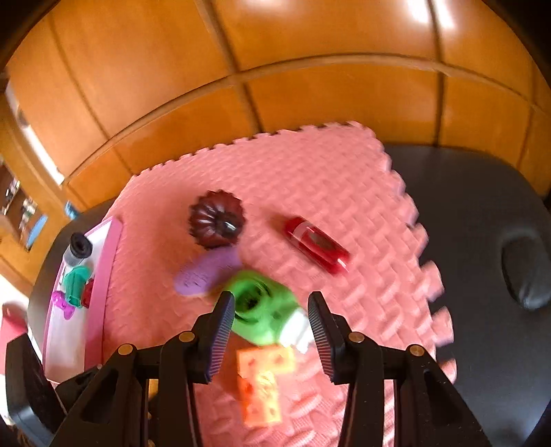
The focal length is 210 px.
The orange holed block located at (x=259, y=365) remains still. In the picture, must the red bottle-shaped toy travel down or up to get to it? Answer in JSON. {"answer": "down"}
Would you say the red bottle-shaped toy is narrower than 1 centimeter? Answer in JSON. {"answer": false}
